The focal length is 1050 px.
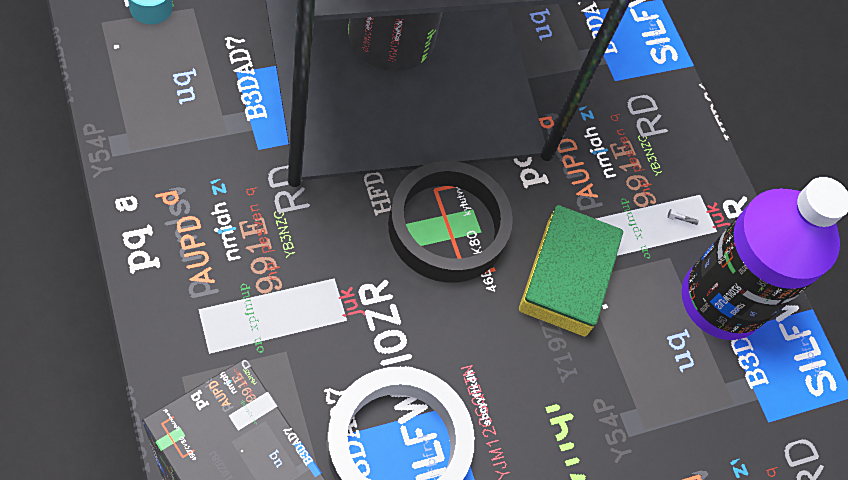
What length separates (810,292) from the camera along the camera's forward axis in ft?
5.246

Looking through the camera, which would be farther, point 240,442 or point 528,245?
point 528,245

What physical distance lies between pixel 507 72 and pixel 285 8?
0.197 meters

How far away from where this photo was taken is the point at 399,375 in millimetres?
743

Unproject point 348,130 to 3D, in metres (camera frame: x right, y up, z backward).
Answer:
(-0.061, 0.089, -0.848)

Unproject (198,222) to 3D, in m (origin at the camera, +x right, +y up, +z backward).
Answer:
(-0.172, 0.013, -0.799)

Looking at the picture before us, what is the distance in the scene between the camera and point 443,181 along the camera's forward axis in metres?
0.837

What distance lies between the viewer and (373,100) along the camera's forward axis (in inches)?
34.00

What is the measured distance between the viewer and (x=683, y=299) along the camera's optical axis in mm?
827

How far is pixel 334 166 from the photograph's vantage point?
2.727 ft

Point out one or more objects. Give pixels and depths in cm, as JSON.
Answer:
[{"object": "sponge", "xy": [571, 271], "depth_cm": 79.5}]

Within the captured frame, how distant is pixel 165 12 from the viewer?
0.866 meters

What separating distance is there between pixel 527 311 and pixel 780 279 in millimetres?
186

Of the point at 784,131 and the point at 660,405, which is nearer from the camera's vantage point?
the point at 660,405

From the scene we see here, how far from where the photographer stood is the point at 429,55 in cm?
88.4

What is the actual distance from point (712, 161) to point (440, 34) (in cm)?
25.7

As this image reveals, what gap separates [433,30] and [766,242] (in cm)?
31.4

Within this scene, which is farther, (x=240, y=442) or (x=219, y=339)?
(x=219, y=339)
